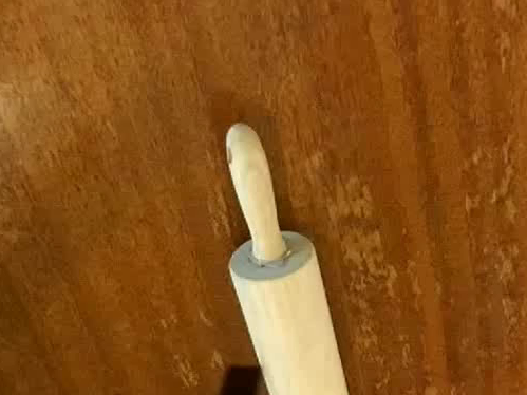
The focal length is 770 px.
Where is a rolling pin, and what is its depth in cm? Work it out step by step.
Location: (306, 375)
Opposite edges: (251, 339), (331, 317)
Span in pixels = √((331 − 251)² + (339 − 317)²) = 83 px
Actual span ≈ 5.7 cm
Depth = focal length × actual span / span in pixels = 770 × 5.7 / 83 = 52.9 cm
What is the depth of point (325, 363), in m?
0.544
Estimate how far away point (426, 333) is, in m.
0.622
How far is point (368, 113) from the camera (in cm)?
49.8
